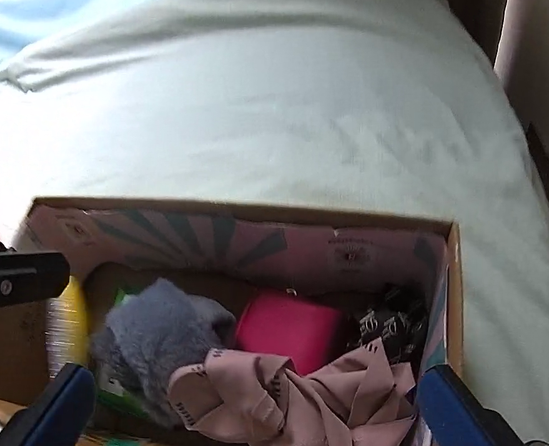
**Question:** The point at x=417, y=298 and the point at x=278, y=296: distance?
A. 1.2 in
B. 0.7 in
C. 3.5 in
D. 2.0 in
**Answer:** C

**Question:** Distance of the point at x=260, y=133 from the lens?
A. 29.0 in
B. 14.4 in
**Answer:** B

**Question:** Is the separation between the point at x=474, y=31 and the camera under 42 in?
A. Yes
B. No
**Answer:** A

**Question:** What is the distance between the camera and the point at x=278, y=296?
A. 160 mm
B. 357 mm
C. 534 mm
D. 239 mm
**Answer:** D

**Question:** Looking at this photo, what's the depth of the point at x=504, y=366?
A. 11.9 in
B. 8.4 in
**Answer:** B

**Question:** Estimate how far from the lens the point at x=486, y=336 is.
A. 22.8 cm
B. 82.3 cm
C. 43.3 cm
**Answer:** A

